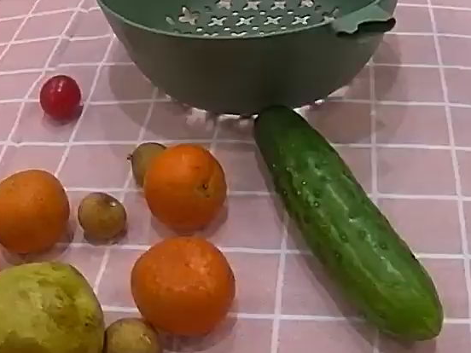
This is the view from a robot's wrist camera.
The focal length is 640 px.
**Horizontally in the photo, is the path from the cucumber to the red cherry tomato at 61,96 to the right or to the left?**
Left.

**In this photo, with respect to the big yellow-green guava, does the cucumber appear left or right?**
Right.

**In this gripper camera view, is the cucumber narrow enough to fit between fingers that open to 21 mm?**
No.

